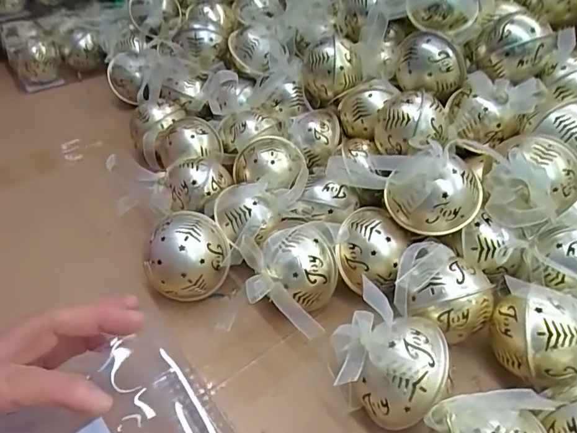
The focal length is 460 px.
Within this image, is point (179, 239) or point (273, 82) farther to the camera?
point (273, 82)

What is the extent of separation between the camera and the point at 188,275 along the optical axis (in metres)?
0.297

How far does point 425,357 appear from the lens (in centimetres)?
23.2

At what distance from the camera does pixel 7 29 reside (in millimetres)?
579

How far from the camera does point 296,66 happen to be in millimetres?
434

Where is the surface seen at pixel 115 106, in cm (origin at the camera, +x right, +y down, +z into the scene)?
(-20.0, -12.7, 52.8)

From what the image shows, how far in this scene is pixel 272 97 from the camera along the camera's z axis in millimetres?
431

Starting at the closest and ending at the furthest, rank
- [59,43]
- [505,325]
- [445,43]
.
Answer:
[505,325]
[445,43]
[59,43]

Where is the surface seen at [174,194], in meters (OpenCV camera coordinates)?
(-0.087, -0.017, 0.348)

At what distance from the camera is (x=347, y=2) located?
42.7 centimetres

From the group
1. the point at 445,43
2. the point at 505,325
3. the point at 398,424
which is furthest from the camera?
the point at 445,43

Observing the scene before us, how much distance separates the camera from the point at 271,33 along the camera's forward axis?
0.464 m

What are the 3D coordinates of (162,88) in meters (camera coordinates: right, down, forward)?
(-0.132, -0.134, 0.479)

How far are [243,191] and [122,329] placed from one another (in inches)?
5.09

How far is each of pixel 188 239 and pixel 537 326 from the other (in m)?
0.211

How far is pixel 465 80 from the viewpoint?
1.204 feet

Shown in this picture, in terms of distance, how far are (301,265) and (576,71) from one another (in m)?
0.260

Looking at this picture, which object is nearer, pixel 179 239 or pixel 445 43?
pixel 179 239

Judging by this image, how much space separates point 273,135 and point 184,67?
0.131 metres

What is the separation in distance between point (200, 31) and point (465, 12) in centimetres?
24.7

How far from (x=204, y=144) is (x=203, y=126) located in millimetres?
21

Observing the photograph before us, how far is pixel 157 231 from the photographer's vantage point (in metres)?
0.304

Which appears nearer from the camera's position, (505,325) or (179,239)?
(505,325)
